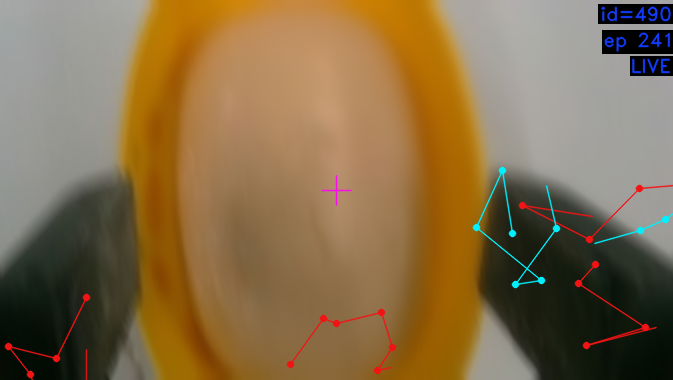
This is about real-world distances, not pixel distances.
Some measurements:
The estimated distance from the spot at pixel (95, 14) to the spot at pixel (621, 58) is 0.16 m.
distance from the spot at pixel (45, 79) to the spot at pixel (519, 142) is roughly 0.15 m
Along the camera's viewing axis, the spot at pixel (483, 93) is 0.18 m out.
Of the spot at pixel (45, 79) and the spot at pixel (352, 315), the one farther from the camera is the spot at pixel (45, 79).
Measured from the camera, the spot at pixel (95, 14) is 0.17 m away.
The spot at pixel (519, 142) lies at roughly 0.18 m from the camera.
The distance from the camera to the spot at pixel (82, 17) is 0.17 m.
